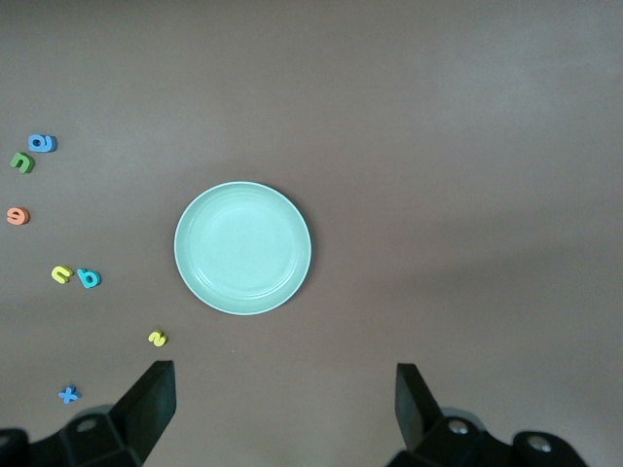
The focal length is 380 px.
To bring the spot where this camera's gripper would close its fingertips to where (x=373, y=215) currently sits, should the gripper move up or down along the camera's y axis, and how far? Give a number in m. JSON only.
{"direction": "up", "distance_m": 0.089}

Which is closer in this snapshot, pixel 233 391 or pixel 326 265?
pixel 326 265

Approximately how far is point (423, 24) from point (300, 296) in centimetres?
42.9

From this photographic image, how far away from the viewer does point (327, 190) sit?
55.7 cm

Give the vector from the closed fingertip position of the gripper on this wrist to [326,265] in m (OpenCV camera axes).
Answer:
(0.030, -0.014, 0.413)

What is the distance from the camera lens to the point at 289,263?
569 mm

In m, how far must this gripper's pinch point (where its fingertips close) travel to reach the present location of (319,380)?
0.484

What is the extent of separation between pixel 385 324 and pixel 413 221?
0.553ft

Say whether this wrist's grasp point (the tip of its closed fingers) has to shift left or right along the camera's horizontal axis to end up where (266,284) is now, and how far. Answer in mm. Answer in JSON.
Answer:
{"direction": "left", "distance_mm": 62}

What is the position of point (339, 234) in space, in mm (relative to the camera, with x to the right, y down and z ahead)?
(38, 0, 569)

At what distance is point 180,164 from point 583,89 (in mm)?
590

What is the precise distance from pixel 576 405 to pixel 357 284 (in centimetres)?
42.7

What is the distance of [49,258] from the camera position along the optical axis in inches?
22.58

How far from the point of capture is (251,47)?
52.1 centimetres

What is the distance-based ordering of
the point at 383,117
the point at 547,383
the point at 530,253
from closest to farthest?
the point at 383,117, the point at 530,253, the point at 547,383

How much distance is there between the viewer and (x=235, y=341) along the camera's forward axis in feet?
1.969

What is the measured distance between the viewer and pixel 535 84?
0.532 m

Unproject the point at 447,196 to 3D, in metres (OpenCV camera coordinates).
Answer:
(0.198, -0.058, 0.560)

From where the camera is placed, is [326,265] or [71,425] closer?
[71,425]

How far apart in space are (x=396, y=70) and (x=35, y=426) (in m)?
0.808

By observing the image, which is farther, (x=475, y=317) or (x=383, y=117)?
(x=475, y=317)

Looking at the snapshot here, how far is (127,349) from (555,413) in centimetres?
71.5

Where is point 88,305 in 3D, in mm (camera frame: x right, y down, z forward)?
(-355, 110, 588)

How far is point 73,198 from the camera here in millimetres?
557

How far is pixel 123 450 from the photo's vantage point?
0.097m

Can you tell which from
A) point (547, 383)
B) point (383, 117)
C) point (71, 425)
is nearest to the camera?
point (71, 425)

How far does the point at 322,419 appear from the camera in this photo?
62.6 cm
